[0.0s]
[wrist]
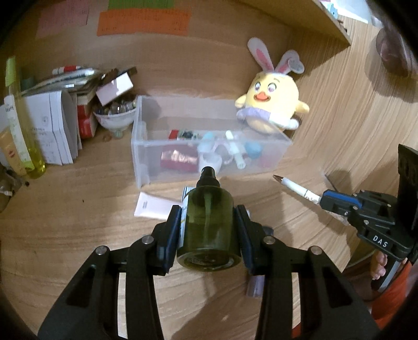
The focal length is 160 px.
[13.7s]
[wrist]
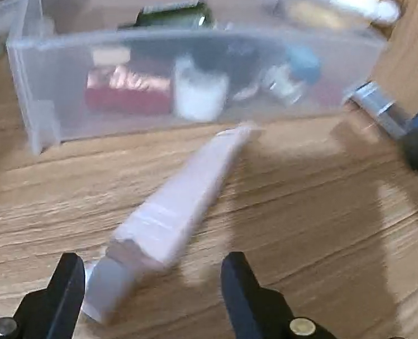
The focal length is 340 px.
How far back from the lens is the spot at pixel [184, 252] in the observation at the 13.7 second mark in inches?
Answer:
about 6.6 inches
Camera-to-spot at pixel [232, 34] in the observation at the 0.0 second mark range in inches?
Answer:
about 11.8 inches
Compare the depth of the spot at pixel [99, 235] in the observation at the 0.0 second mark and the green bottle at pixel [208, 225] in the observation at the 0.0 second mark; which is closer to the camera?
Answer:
the green bottle at pixel [208, 225] in the observation at the 0.0 second mark
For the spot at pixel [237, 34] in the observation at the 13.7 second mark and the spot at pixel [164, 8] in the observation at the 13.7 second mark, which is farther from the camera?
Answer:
the spot at pixel [164, 8] in the observation at the 13.7 second mark
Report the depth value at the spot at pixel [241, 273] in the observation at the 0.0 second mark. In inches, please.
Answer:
about 6.0 inches
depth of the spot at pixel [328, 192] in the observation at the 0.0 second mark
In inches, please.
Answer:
about 6.4 inches
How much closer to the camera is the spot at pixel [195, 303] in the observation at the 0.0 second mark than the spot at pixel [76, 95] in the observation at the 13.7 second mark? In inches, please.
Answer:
2.2 inches
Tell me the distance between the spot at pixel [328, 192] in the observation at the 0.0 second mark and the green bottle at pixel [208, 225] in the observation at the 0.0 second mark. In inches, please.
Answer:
about 6.8 inches
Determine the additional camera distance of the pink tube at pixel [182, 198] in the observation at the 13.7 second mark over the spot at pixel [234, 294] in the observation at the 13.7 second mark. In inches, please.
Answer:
about 2.9 inches
